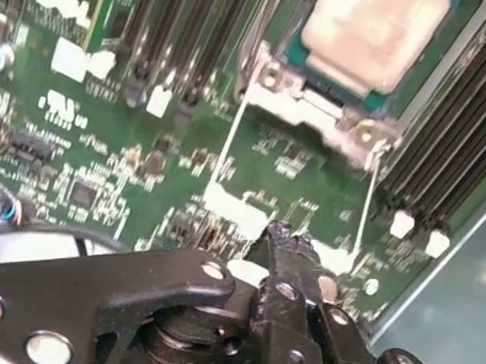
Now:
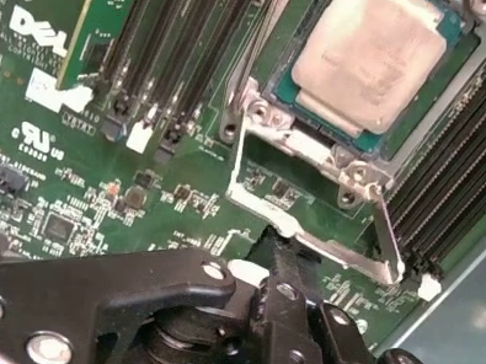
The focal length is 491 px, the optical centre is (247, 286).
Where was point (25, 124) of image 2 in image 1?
[51, 93]
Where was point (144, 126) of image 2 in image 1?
[164, 89]
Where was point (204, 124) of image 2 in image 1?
[220, 89]
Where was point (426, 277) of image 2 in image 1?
[434, 234]
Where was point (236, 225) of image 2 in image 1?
[252, 187]
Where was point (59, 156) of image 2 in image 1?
[83, 124]
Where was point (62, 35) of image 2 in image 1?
[85, 5]
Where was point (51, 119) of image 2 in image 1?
[75, 89]
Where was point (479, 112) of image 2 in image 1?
[482, 70]
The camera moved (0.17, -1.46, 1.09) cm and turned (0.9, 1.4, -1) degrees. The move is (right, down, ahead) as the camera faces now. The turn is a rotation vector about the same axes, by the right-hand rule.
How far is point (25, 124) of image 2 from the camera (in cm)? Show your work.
In image 1: (51, 93)
Lens distortion: small
With the camera's turn undone = (51, 93) rotated by (-0.9, -1.4, 1) degrees = (42, 96)
Disparity in y = 96 − 124 = -28 px
Pixels from centre = 96 − 286 = -190 px
Depth = (focal length × move down − pixels from centre × move ahead) / disparity = (491 × (-1.46) − (-190) × 1.09) / (-28) = (-716.86 − (-207.1)) / (-28) = -509.76 / (-28) = 18.2 cm
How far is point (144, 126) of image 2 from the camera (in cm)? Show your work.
In image 1: (164, 89)
Lens distortion: small
With the camera's turn undone = (164, 89) rotated by (-0.9, -1.4, 1) degrees = (156, 96)
Disparity in y = 96 − 126 = -30 px
Pixels from centre = 96 − 286 = -190 px
Depth = (focal length × move down − pixels from centre × move ahead) / disparity = (491 × (-1.46) − (-190) × 1.09) / (-30) = (-716.86 − (-207.1)) / (-30) = -509.76 / (-30) = 17.0 cm
